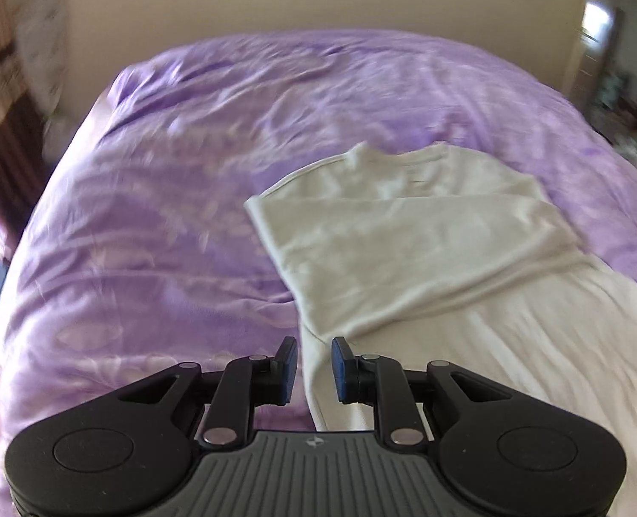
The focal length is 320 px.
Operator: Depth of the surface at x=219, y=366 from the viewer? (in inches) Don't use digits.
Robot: nine inches
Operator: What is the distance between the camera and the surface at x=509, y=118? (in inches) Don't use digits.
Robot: twenty-three inches
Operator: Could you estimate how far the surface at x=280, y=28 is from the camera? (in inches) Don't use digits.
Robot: fifty-six inches
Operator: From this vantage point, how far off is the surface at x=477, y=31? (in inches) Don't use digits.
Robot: sixty-two inches
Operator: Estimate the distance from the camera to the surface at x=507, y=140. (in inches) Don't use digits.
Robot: twenty-one inches
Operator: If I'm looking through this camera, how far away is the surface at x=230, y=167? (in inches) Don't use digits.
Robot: seventeen inches
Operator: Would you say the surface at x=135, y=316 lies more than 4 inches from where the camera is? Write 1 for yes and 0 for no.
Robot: 1
